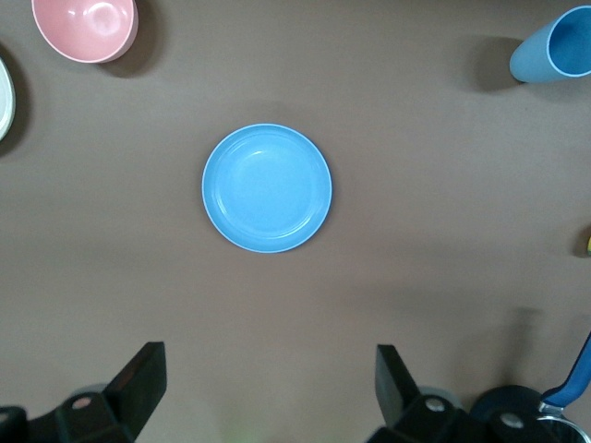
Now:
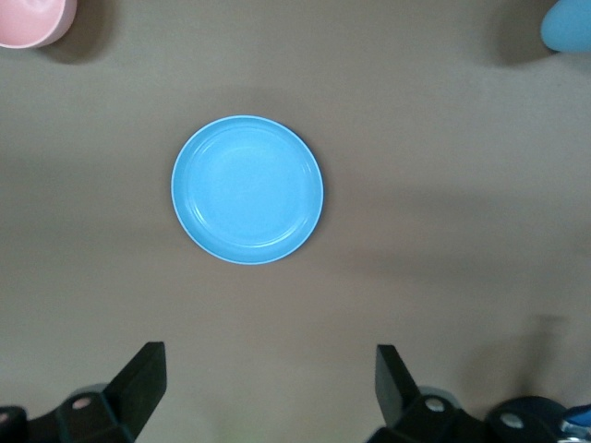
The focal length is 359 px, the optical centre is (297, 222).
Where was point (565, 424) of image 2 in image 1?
[542, 405]
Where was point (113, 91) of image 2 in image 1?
[157, 101]
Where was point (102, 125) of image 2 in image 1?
[145, 129]
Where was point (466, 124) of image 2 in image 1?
[452, 138]
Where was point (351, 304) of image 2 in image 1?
[352, 293]
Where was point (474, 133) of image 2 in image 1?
[458, 145]
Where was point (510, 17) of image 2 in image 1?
[485, 54]
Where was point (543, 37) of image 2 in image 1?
[512, 70]
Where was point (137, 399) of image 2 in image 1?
on the gripper
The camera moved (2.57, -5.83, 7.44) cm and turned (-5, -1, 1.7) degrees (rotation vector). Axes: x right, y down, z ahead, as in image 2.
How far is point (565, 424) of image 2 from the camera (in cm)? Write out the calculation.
Match in image 1: (542, 405)
Lens distortion: small
Corrected for the turn = (542, 405) rotated by (5, 1, -1.7) degrees = (546, 362)
Disparity in y = 362 − 424 = -62 px
Pixels from centre = 362 − 222 = 140 px
Depth = (focal length × move down − pixels from centre × move ahead) ÷ disparity = (359 × (-5.83) − 140 × 7.44) ÷ (-62) = (-2092.97 − 1041.6) ÷ (-62) = -3134.57 ÷ (-62) = 50.6 cm
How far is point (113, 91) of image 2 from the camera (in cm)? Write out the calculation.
Match in image 1: (157, 101)
Lens distortion: small
Corrected for the turn = (157, 101) rotated by (5, 1, -1.7) degrees = (156, 70)
Disparity in x = 156 − 113 = 43 px
Pixels from centre = 156 − 297 = -141 px
Depth = (focal length × move right − pixels from centre × move ahead) ÷ disparity = (359 × 2.57 − (-141) × 7.44) ÷ 43 = (922.63 − (-1049.04)) ÷ 43 = 1971.67 ÷ 43 = 45.9 cm
